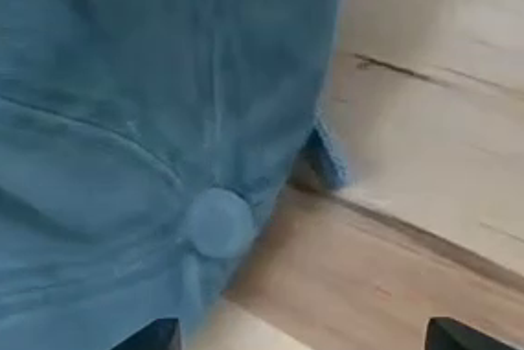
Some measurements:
Question: If this photo were flipped upside down, would the top button at (221, 227) appear below the blue hat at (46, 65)?
Answer: No.

Question: Suppose the picture is rotated 270 degrees clockwise. Is the blue hat then in the bottom or top half?
Answer: Bottom.

Question: If you index the photo as a matrix with rows counted from the top, does the top button at (221, 227) sit in a later row than the blue hat?
Answer: Yes.

Question: Is more or less of the blue hat found on the photo's left half than on its right half?
Answer: More.

